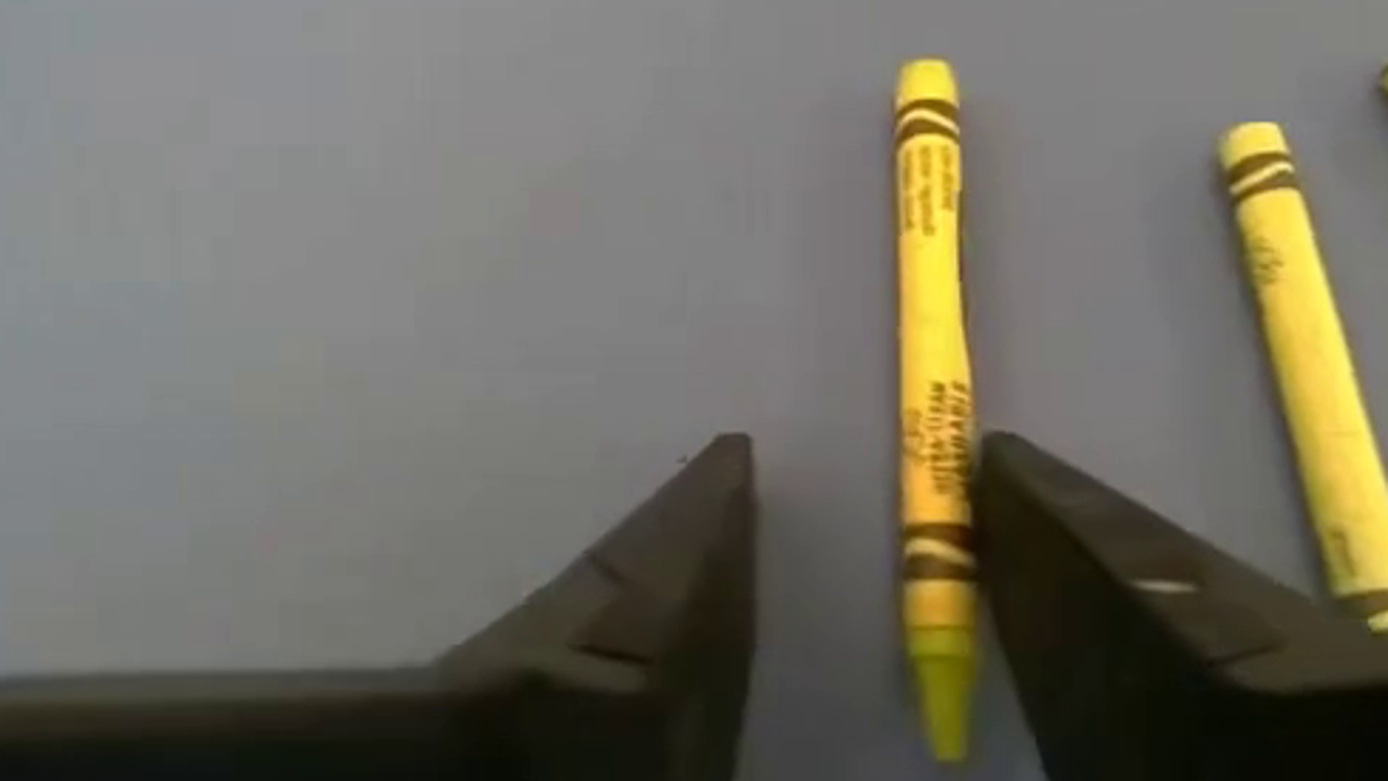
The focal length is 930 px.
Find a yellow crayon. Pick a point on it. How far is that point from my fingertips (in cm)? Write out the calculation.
Where the fingertips would meet: pixel (862, 496), depth ≈ 10.9 cm
Yellow crayon: pixel (929, 367), depth ≈ 11.3 cm
Forward = object depth − fingertip depth = 11.3 − 10.9 = 0.4 cm
Right of the fingertips ≈ 0.9 cm
Down from the fingertips ≈ -1.5 cm
Distance = √(forward² + right² + down²) = √(0.4² + 0.9² + (-1.5)²) = 1.8 cm
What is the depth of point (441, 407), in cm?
11.4
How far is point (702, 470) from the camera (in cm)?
9.5
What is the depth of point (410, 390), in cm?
11.5
